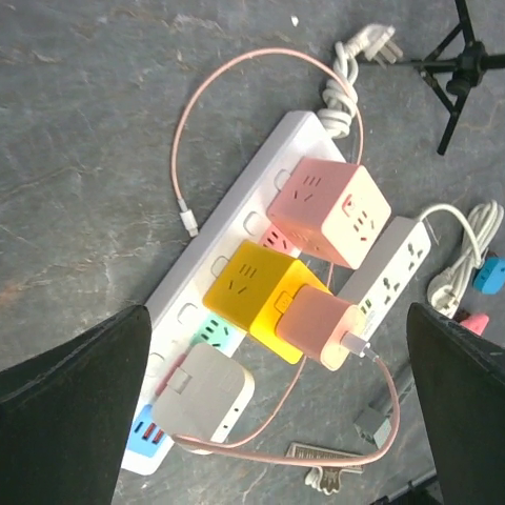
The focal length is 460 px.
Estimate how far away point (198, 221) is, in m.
0.350
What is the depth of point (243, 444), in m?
0.439
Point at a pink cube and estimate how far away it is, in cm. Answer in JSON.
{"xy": [328, 209], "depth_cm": 31.5}
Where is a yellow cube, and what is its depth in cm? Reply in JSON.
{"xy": [263, 276], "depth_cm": 31.0}
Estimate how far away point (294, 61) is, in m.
0.375
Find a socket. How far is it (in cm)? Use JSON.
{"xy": [371, 289], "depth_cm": 46.6}
